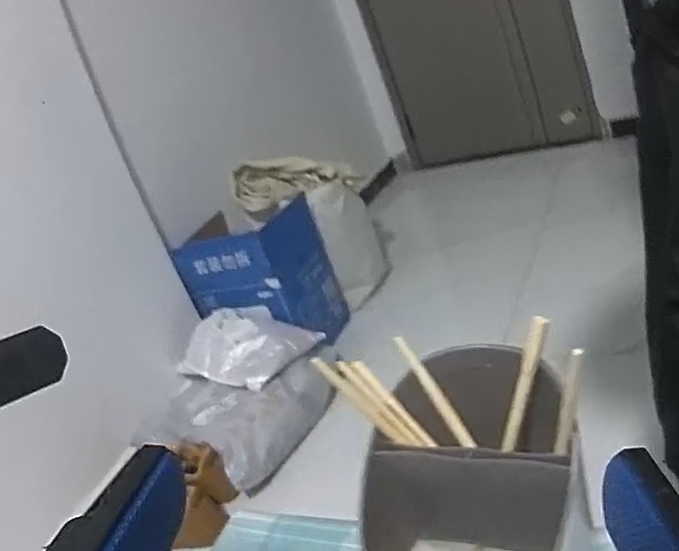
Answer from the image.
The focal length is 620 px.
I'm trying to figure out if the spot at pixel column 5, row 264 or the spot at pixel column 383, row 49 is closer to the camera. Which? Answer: the spot at pixel column 5, row 264
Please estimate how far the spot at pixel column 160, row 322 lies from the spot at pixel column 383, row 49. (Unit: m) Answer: 1.59m
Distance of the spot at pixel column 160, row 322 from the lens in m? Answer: 1.43m
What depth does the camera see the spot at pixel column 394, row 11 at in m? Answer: 2.35m
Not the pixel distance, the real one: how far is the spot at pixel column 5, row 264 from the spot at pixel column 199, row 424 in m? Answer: 0.51m
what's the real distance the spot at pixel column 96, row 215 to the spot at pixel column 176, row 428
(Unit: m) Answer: 0.50m
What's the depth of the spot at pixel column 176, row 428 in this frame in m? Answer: 1.24m
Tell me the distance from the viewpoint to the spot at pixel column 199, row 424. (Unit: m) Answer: 1.22m
